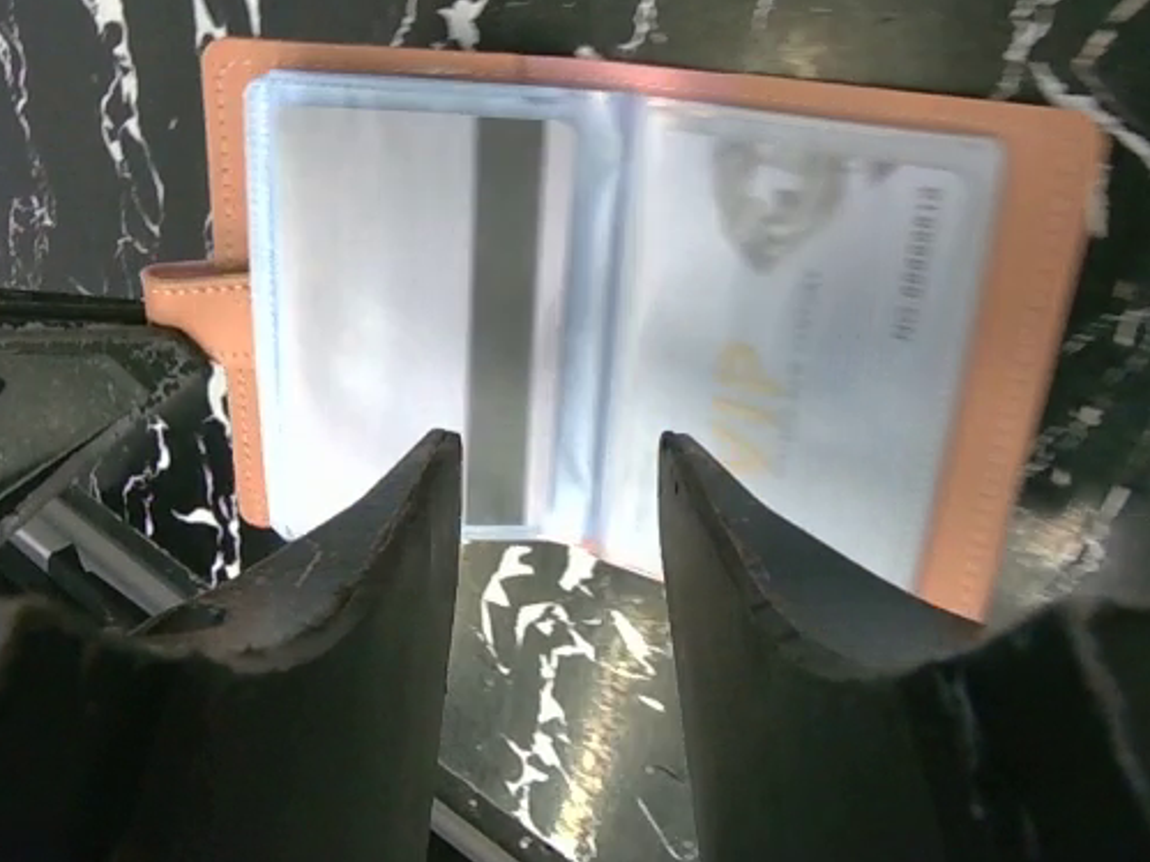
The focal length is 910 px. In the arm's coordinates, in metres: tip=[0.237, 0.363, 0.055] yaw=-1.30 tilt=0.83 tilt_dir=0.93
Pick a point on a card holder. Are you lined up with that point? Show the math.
Card holder: at (1049, 148)
Going straight down, the gripper lands at: (654, 408)
Error right in the image ≈ 0.063 m
Error up in the image ≈ 0.050 m
Image right, in the arm's axes = (cos(yaw), sin(yaw)) = (cos(-1.30), sin(-1.30)) = (0.267, -0.964)
Image up, in the arm's axes = (-sin(yaw), cos(yaw)) = (0.964, 0.267)
Move = error right × image right + error up × image up = 0.063 × (0.267, -0.964) + 0.050 × (0.964, 0.267) = (0.065, -0.047) m
Goal = tip + move = (0.237, 0.363) + (0.065, -0.047) = (0.302, 0.316) m
Length of the move = √(0.065² + (-0.047)²) = 0.080 m
Lined up (within 0.02 m)? 0.080 ≥ 0.02, so no
